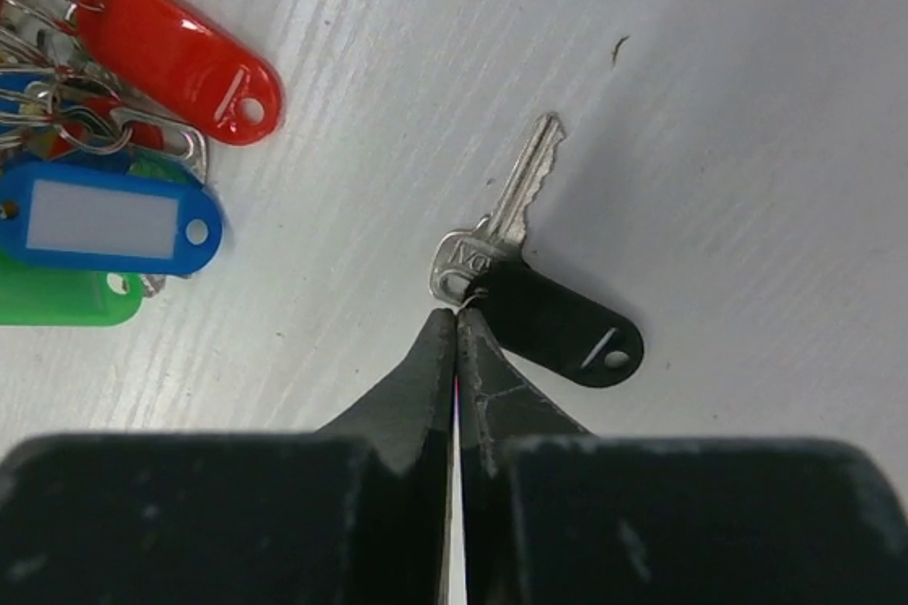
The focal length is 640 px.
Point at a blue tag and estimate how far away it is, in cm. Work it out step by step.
Pixel: (67, 214)
Endpoints: (98, 269), (109, 174)
Size in the image = sqrt((109 - 98)^2 + (269 - 174)^2) = 96 px
Real size ≈ 2.1 cm
Distance = focal length * real size / size in the image = 640 * 2.1 / 96 = 14.0 cm
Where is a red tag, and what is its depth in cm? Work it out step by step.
Pixel: (193, 68)
Endpoints: (153, 98), (204, 21)
Size in the image = sqrt((204 - 153)^2 + (98 - 21)^2) = 92 px
Real size ≈ 2.1 cm
Distance = focal length * real size / size in the image = 640 * 2.1 / 92 = 14.6 cm
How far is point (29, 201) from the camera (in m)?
0.12
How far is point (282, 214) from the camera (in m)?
0.16
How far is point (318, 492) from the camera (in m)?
0.03
